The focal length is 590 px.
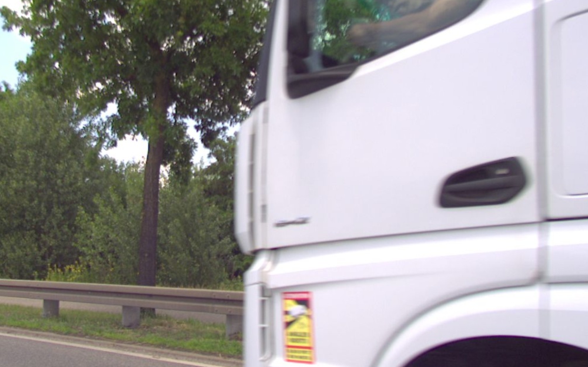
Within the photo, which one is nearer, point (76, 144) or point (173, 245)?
point (173, 245)

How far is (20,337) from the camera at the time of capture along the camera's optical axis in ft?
31.4

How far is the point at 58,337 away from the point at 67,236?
1022 centimetres

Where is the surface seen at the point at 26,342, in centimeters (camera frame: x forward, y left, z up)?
(917, 450, -259)

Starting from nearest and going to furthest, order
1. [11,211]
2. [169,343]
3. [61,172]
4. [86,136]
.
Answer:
[169,343] → [11,211] → [61,172] → [86,136]

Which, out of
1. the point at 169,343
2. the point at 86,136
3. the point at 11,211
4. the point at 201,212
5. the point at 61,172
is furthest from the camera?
the point at 86,136

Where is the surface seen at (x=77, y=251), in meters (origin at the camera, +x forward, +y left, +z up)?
(18.62, 7.20, -2.19)

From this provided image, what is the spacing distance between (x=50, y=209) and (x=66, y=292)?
13.3ft

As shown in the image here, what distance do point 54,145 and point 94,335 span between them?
1019 cm

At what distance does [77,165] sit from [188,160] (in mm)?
10590

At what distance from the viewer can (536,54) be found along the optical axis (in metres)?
2.20

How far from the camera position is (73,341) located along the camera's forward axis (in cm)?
916

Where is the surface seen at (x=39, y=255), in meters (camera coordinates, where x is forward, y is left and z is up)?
(18.83, 8.65, -2.34)

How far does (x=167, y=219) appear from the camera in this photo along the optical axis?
16.3 metres

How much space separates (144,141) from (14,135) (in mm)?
12501

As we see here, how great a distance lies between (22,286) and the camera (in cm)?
1738

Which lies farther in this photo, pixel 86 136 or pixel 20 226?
pixel 86 136

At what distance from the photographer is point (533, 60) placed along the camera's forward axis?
2.18 m

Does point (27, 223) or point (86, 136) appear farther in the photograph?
point (86, 136)

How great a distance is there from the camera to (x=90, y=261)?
56.5ft

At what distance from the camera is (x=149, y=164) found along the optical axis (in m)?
9.52

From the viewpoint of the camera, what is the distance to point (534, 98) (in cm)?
223

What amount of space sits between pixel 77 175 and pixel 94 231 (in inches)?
79.8
